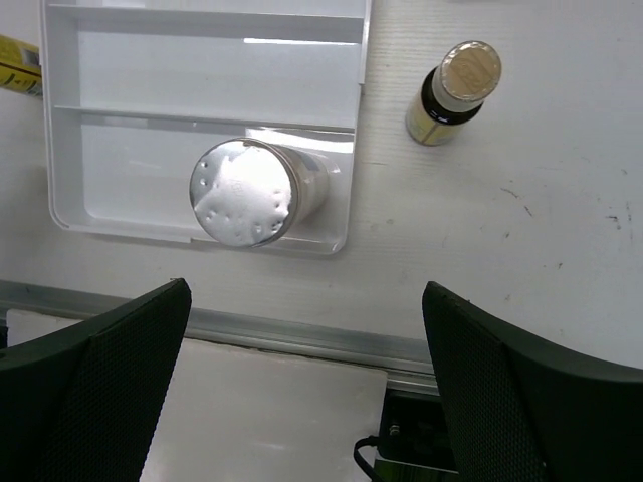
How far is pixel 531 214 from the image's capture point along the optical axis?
331mm

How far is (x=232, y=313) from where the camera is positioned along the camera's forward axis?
0.39 metres

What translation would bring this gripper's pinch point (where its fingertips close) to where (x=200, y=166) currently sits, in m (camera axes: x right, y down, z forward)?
(-0.057, -0.059, 0.056)

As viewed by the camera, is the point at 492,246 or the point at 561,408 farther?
the point at 492,246

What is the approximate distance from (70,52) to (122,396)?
14.59 inches

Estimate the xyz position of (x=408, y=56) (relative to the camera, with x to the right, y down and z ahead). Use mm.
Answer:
(72, -158, 325)

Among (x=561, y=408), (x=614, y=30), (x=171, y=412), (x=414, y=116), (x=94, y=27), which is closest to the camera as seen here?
(x=561, y=408)

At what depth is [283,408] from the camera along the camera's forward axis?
1.287ft

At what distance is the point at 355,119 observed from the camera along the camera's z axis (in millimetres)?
327

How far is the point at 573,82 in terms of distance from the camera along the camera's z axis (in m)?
0.31

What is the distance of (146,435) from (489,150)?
1.043 feet

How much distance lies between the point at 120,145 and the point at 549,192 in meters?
0.39

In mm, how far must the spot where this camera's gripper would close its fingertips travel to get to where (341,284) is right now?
220

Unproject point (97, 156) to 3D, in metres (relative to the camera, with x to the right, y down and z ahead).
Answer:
(-0.215, -0.087, 0.375)

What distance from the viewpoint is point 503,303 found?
34.8 centimetres

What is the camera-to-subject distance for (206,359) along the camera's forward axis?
0.40 metres

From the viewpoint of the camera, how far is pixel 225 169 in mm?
203

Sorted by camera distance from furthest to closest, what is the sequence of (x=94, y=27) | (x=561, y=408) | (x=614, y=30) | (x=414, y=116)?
(x=94, y=27) > (x=614, y=30) > (x=414, y=116) > (x=561, y=408)

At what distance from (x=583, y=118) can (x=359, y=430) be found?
33.9 centimetres

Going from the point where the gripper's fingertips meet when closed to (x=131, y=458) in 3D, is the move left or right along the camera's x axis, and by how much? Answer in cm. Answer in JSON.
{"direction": "left", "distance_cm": 4.5}

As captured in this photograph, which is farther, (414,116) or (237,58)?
(237,58)

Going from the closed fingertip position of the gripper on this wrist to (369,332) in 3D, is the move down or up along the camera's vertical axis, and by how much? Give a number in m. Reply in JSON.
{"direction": "down", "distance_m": 0.064}

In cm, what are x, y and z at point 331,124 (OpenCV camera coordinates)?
(0.8, -10.6, 34.0)

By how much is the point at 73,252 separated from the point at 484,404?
42.9cm

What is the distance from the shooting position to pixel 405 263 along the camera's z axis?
0.35 metres

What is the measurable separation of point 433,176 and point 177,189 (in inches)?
9.23

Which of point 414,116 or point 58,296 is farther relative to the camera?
point 58,296
